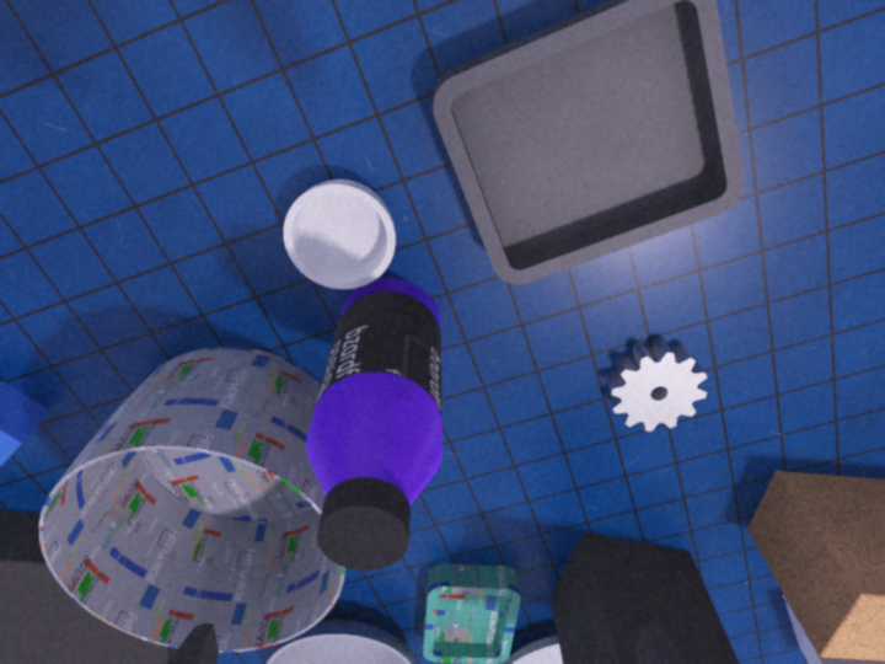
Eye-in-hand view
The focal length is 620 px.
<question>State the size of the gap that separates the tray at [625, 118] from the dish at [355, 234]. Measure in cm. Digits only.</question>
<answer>3.6</answer>
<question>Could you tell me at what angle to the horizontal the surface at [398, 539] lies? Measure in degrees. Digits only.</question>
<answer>0</answer>
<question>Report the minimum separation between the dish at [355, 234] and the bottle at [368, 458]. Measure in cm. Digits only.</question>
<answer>0.5</answer>
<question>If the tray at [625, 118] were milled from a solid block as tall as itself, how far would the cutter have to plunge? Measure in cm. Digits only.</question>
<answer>1.7</answer>
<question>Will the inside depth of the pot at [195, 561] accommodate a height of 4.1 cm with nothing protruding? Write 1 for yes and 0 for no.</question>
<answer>1</answer>
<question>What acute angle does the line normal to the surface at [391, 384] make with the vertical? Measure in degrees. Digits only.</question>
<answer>90</answer>
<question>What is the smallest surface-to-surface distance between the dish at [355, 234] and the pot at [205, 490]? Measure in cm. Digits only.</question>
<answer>5.6</answer>
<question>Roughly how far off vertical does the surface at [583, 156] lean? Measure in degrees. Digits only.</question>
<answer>90</answer>
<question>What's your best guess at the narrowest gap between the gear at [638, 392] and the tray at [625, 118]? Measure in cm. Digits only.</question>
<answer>6.8</answer>
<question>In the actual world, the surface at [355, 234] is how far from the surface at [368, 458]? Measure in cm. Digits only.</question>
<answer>12.6</answer>
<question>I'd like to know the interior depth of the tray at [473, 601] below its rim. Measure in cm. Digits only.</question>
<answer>1.1</answer>
